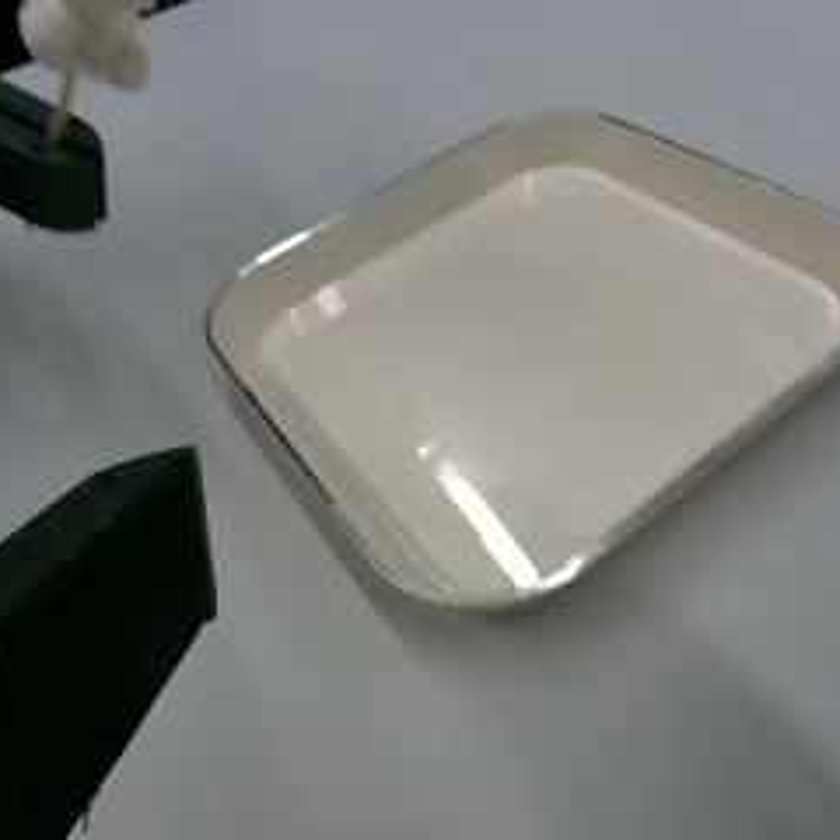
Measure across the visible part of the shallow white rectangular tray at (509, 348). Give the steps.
Real span: about 15.5 cm
Opposite edges: (304, 506), (725, 170)
Span in the image = sqrt((725 - 304)^2 + (506 - 170)^2) = 539 px
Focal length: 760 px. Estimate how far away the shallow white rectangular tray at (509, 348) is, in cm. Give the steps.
Depth = focal length * real span / span in the image = 760 * 15.5 / 539 = 21.9 cm
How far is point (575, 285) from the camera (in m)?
0.229
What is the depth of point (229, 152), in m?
0.334
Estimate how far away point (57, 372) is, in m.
0.250
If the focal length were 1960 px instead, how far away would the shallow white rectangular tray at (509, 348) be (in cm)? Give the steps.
Depth = focal length * real span / span in the image = 1960 * 15.5 / 539 = 56.4 cm
